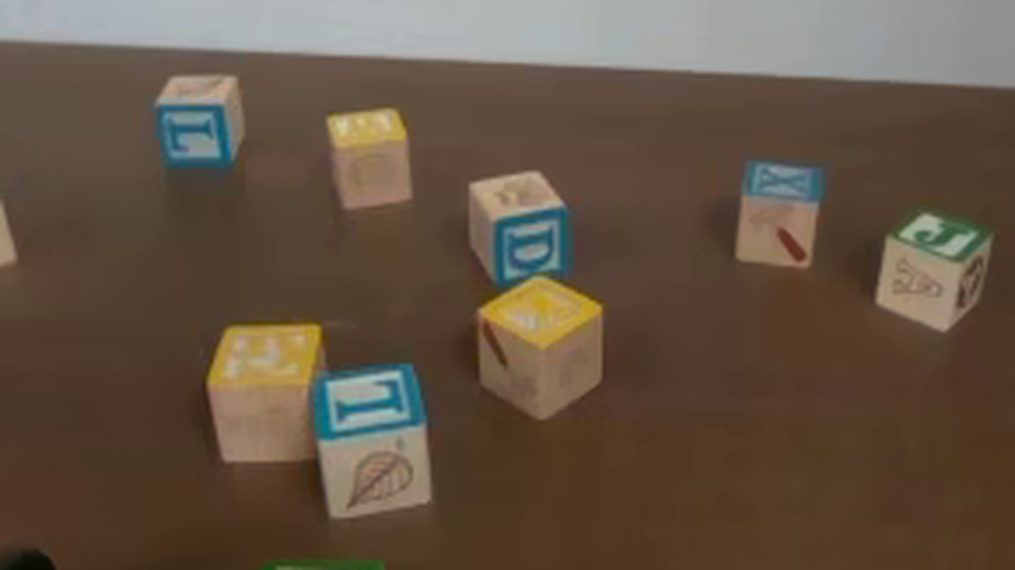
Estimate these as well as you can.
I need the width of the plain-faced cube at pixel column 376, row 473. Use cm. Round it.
3
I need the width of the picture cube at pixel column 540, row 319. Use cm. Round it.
4
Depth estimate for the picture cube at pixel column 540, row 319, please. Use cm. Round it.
37
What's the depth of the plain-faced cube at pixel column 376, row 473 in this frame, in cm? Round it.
33
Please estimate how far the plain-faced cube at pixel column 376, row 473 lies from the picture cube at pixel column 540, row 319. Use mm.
72
